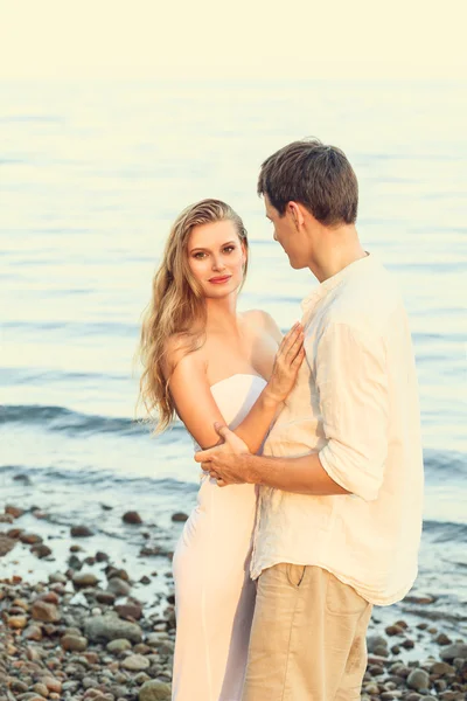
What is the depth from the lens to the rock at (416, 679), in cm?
650.4
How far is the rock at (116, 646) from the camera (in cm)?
682.8
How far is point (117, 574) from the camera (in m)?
7.984
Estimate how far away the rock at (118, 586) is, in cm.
773.4
